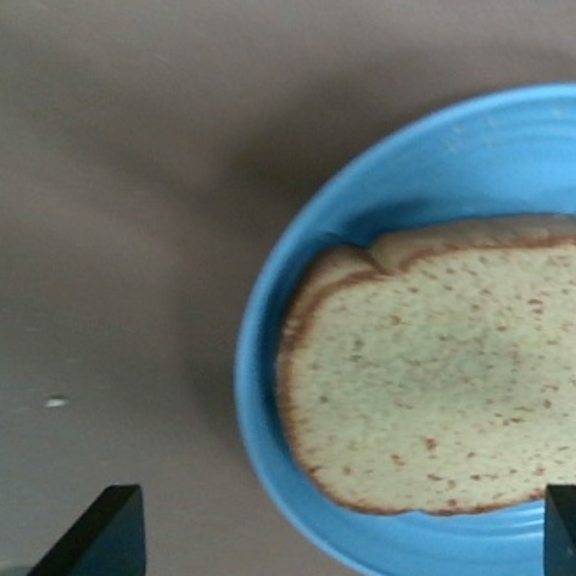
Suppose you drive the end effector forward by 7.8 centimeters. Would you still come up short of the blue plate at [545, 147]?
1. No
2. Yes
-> 1.
